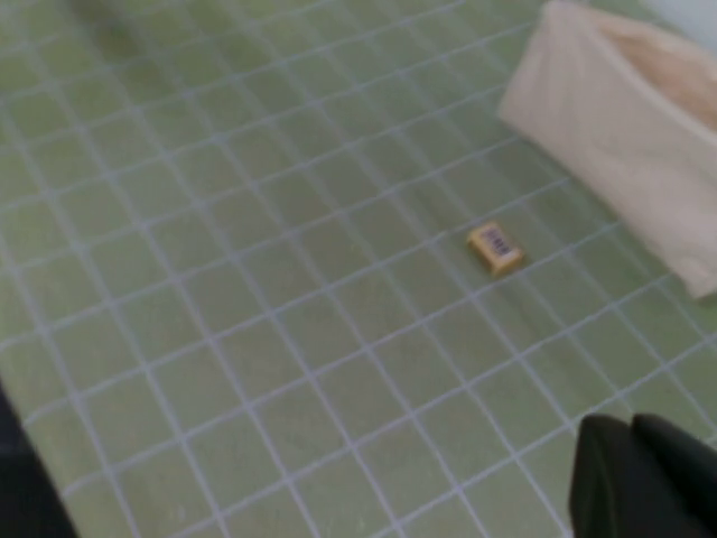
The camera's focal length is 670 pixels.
<question>please estimate depth for the spot at [285, 90]
Answer in millimeters.</question>
<answer>~498 mm</answer>
<question>how far away is the pencil case at [627, 135] from the camera in this shot
Answer in millimeters.</question>
<answer>~418 mm</answer>
<question>Tell me how far into the scene the eraser at [495, 248] sits, measured from the camera. Answer in millimeters.</question>
<answer>~442 mm</answer>
<question>quick q: the spot at [211, 178] farther from cam than the spot at [446, 481]? Reply YES or NO.</question>
<answer>YES</answer>
<question>Camera distance of the spot at [35, 40] (millimeters)?</question>
<answer>~500 mm</answer>
